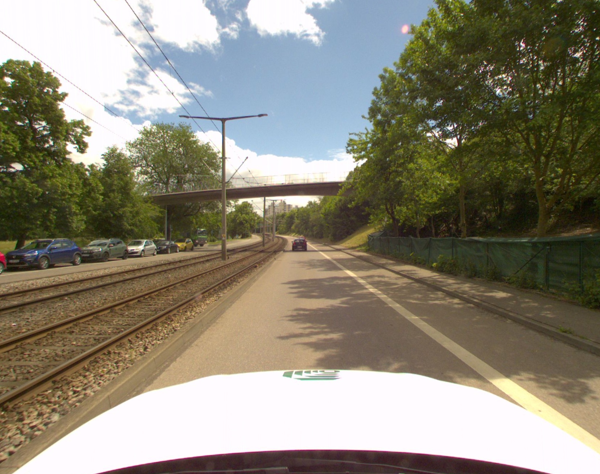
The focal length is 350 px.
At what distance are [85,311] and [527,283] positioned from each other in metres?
10.8

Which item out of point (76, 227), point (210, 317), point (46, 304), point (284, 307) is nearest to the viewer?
point (210, 317)

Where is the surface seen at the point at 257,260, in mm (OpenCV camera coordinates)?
(-3193, 1763, 26648)

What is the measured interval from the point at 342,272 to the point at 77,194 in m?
18.8

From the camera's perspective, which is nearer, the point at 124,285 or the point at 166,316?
the point at 166,316

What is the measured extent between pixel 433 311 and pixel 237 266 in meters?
16.1

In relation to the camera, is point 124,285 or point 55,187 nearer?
point 124,285

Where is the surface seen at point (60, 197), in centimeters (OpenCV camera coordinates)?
(-1462, -240, 2170)

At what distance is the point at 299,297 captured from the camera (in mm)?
9329

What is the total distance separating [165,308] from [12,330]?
2.89m

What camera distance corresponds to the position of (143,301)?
9.40 metres

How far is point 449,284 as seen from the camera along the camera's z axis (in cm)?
1047

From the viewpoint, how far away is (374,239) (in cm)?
2884

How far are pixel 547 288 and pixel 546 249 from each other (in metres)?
0.91

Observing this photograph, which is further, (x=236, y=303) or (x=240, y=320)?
(x=236, y=303)

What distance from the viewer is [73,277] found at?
46.4 ft

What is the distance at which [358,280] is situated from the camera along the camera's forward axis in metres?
12.7

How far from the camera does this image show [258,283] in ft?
41.2

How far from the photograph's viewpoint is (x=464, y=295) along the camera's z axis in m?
8.66

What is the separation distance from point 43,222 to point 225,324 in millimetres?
21486

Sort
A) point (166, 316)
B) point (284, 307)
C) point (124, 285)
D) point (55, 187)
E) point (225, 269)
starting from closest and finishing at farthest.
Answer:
point (166, 316) < point (284, 307) < point (124, 285) < point (225, 269) < point (55, 187)

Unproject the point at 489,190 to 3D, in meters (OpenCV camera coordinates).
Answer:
(15.20, -3.70, 27.74)

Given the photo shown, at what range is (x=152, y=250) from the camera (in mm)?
30977
